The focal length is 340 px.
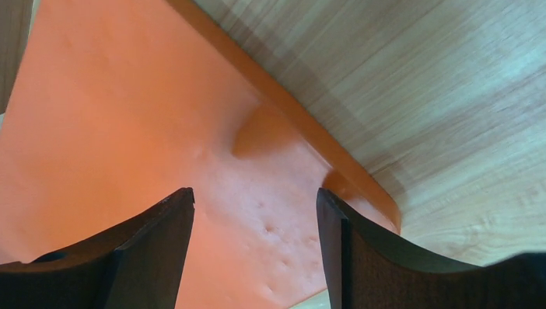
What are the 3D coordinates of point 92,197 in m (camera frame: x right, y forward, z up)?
(-0.114, 0.209, -0.027)

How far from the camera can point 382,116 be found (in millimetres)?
142

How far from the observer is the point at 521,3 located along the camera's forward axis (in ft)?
0.357

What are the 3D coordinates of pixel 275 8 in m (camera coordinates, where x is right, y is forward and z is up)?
(0.001, 0.139, 0.061)

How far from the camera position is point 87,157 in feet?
0.642

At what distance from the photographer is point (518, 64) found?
0.116 meters

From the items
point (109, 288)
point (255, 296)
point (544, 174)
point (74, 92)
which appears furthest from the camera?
point (255, 296)

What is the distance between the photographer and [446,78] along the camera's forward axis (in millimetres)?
127

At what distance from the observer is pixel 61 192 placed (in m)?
0.217

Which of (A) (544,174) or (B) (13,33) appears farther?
(B) (13,33)

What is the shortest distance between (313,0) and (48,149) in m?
0.181

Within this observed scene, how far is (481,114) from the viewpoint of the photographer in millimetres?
128

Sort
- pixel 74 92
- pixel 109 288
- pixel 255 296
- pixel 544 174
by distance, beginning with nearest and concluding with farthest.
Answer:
pixel 109 288 → pixel 544 174 → pixel 74 92 → pixel 255 296

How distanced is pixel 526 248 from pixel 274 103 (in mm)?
124

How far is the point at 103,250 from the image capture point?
0.252ft

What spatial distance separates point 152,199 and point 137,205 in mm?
14

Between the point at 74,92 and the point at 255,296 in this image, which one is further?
the point at 255,296

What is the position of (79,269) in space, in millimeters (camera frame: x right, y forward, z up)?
(-35, 60, -21)

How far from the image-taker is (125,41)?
15.1 cm

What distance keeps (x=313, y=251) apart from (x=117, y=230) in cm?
10.2

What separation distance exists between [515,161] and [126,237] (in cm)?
14.1

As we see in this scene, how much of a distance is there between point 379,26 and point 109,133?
14.7 cm

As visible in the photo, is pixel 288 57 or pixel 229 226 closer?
pixel 288 57
